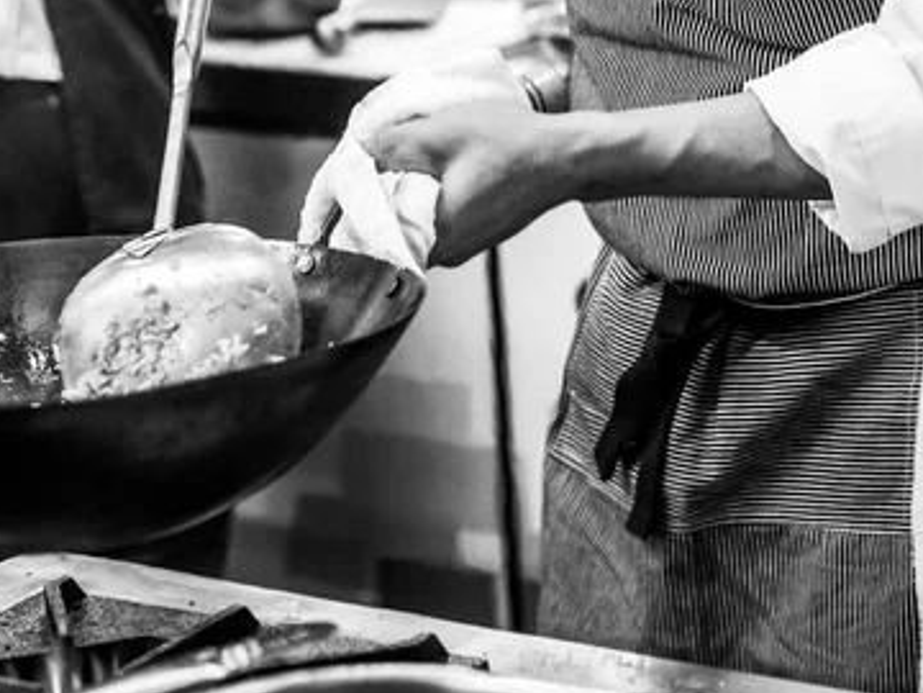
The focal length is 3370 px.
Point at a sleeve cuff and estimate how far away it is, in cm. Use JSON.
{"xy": [860, 134], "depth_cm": 182.0}
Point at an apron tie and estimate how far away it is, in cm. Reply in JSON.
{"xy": [657, 396], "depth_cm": 215.5}
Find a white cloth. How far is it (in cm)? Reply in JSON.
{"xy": [398, 193], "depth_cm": 197.4}
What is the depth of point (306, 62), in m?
3.178
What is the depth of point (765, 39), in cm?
205.1
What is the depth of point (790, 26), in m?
2.039
